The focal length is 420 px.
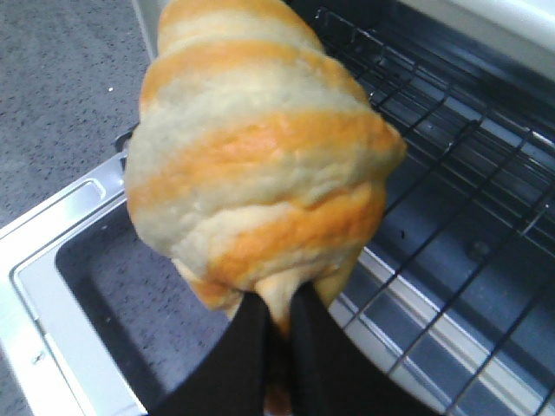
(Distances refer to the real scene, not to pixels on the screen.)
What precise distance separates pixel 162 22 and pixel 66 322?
16.2 cm

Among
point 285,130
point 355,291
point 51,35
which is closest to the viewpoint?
point 285,130

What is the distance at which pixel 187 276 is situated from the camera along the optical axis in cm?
11.2

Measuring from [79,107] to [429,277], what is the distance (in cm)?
30.4

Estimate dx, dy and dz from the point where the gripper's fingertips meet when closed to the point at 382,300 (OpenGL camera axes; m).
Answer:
(0.053, -0.022, -0.108)

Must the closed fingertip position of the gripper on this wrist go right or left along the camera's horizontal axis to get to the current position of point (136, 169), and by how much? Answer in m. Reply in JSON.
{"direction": "left", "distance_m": 0.039}

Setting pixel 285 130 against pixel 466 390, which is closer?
pixel 285 130

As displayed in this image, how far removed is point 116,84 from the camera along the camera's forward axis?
0.373 m

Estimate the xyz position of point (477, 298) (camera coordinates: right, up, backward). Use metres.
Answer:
(0.104, -0.053, -0.226)

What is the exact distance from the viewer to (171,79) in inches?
4.63

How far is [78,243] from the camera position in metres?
0.250

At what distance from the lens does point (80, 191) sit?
26.4 centimetres

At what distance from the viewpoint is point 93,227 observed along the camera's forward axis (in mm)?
253

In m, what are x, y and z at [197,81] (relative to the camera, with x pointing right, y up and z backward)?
(-0.022, 0.031, -0.113)

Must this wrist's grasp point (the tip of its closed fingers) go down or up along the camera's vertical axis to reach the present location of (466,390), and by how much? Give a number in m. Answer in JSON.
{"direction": "down", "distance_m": 0.057}

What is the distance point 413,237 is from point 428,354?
66mm

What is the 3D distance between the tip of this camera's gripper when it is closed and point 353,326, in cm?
11.2

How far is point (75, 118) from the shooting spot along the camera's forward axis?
0.351 meters

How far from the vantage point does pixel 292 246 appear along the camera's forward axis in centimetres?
9.9

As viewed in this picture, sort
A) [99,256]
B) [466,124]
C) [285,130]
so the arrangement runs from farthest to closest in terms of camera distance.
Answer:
[466,124] → [99,256] → [285,130]

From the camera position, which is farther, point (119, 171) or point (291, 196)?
point (119, 171)

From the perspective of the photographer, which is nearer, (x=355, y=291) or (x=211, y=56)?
(x=211, y=56)

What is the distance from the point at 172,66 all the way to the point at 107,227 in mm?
168

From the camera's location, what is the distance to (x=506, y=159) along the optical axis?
275 mm

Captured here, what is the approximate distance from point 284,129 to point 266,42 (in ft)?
0.101

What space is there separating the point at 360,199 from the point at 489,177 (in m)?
0.194

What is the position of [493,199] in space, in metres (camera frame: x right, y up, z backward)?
(0.131, 0.000, -0.262)
